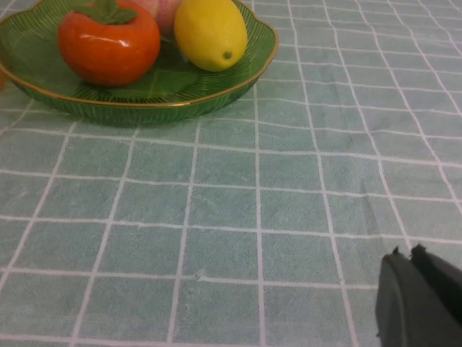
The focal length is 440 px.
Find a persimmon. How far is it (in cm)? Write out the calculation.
Position in the image: (107, 30)
Edges: (57, 43), (160, 43)
Span in the image = 160 - 57 = 103 px
Real span ≈ 8.3 cm
Distance from the camera = focal length * real span / span in the image = 440 * 8.3 / 103 = 35.5 cm
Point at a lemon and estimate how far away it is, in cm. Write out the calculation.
Position in the image: (210, 25)
Edges: (175, 35), (247, 35)
Span in the image = 247 - 175 = 72 px
Real span ≈ 6.5 cm
Distance from the camera = focal length * real span / span in the image = 440 * 6.5 / 72 = 39.7 cm
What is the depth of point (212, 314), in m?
0.237
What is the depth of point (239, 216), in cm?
29.1
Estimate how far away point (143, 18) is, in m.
0.374
